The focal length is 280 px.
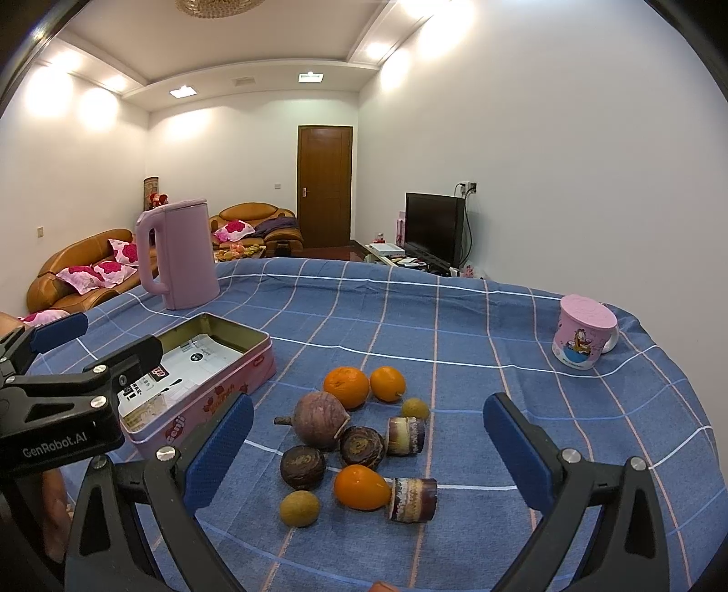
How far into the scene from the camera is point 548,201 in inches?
39.77

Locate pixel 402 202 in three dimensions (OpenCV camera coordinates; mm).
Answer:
(355, -1109, 2630)

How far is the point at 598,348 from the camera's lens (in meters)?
0.300

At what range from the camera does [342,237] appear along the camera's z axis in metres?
4.534

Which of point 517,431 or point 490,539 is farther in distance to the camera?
point 490,539

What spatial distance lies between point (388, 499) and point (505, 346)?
0.998 feet

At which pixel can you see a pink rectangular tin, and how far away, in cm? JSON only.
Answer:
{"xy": [237, 383], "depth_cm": 26.2}

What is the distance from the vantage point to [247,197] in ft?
12.407

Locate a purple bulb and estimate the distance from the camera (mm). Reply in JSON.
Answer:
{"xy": [319, 415], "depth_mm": 209}

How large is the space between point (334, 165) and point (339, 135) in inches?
20.51

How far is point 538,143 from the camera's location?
38.01 inches

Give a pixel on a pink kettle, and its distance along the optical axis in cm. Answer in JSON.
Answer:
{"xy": [178, 255], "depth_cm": 44.3}

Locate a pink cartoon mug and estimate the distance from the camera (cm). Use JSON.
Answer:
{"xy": [583, 333], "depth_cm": 30.4}

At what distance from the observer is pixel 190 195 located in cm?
346.2

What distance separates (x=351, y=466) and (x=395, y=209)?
2936 mm

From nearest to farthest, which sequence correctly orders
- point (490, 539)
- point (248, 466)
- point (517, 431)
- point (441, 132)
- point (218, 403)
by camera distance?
point (517, 431) < point (490, 539) < point (248, 466) < point (218, 403) < point (441, 132)

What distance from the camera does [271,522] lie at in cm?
15.2

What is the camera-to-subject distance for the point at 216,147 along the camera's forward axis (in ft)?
10.845

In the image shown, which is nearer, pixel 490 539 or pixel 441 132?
pixel 490 539

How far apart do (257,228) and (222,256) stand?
916 millimetres

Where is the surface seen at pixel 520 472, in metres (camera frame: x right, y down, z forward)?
(0.049, 0.051, 0.069)
